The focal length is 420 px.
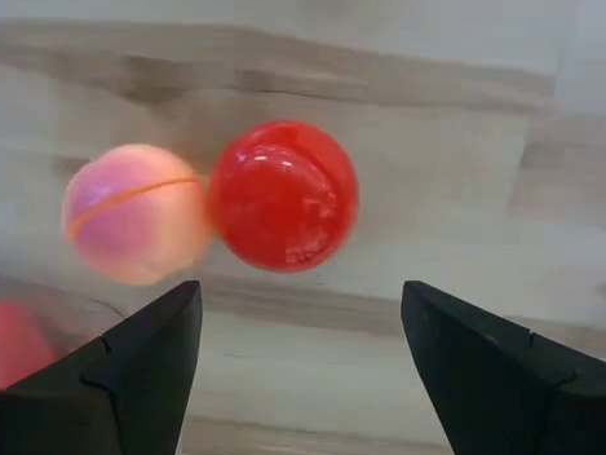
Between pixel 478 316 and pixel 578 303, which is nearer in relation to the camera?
pixel 478 316

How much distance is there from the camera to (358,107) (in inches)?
6.74

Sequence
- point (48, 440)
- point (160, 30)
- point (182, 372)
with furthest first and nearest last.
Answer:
point (160, 30)
point (182, 372)
point (48, 440)

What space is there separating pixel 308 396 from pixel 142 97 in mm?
155

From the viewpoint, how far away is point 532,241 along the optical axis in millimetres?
185

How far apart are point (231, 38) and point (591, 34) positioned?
0.445 feet

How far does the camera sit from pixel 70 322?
193 mm

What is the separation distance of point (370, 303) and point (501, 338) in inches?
4.53

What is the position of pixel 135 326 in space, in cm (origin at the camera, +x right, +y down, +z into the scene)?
(-3.1, 1.8, 7.5)

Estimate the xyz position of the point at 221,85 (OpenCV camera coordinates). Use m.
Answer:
(-0.033, -0.057, 0.168)

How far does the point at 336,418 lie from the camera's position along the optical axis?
0.206 m

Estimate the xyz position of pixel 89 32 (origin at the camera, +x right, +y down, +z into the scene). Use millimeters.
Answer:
(-85, -78, 163)

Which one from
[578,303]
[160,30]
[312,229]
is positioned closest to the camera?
[312,229]

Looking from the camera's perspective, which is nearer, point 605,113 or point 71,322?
point 605,113

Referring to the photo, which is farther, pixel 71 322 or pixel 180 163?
pixel 71 322

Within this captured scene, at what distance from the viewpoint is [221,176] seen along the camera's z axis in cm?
14.5

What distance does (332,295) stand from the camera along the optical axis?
0.626 feet

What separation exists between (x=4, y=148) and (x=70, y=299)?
7.3 cm

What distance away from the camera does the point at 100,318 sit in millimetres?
193

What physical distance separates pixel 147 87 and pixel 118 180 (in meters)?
0.051

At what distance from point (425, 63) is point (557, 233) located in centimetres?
9.0

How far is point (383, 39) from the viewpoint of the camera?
0.165m

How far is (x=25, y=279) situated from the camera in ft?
0.617
